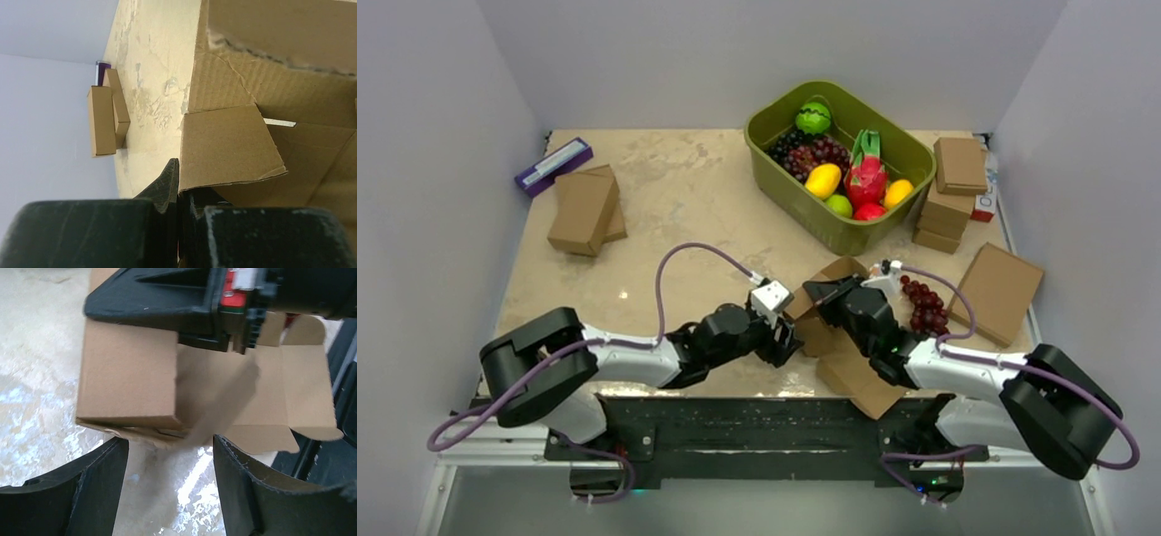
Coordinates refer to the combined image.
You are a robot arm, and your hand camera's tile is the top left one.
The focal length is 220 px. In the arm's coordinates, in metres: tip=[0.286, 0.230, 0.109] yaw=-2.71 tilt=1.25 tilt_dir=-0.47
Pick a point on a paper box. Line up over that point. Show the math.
Paper box: pixel (234, 146)
Where the gripper would land: (276, 155)
Offset right in the image ≈ 0.057 m (as if seen from straight overhead; perspective puts the point's pixel left of the landing spot)
Offset up in the image ≈ 0.016 m
Image right, in the arm's axes = (cos(yaw), sin(yaw)) = (cos(-2.71), sin(-2.71)) = (-0.908, -0.418)
Image up, in the arm's axes = (-sin(yaw), cos(yaw)) = (0.418, -0.908)
Move = offset right × image right + offset up × image up = 0.057 × (-0.908, -0.418) + 0.016 × (0.418, -0.908) = (-0.045, -0.038) m
Goal = tip + move = (0.286, 0.230) + (-0.045, -0.038) = (0.241, 0.192) m
Length of the move = √((-0.045)² + (-0.038)²) = 0.059 m
Already lined up (within 0.02 m)? 0.059 ≥ 0.02, so no
